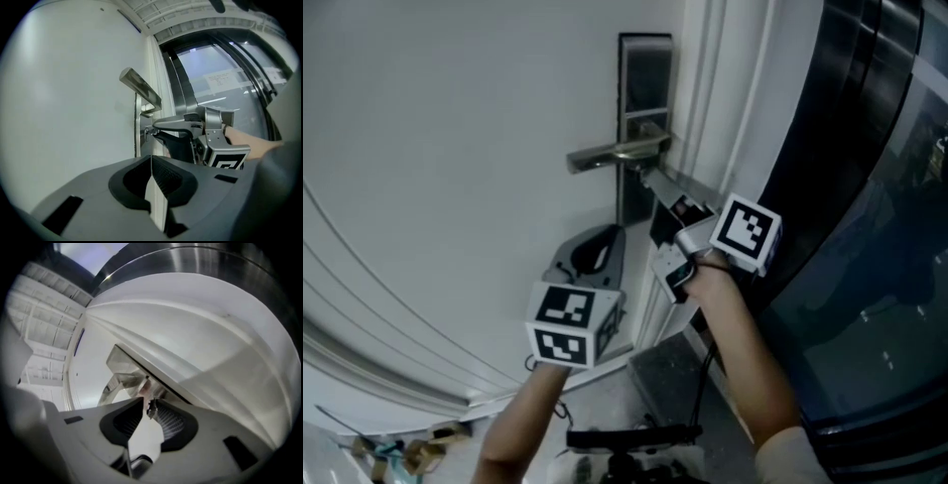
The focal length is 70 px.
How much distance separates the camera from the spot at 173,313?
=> 9.2 cm
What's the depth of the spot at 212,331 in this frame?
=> 6.9 cm
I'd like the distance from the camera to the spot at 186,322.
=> 8.5 cm
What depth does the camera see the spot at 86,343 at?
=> 35.2 cm
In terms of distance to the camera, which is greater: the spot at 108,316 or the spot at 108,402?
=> the spot at 108,316
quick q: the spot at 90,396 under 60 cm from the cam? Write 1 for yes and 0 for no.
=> 1
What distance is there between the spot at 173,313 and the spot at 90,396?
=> 41.6 cm
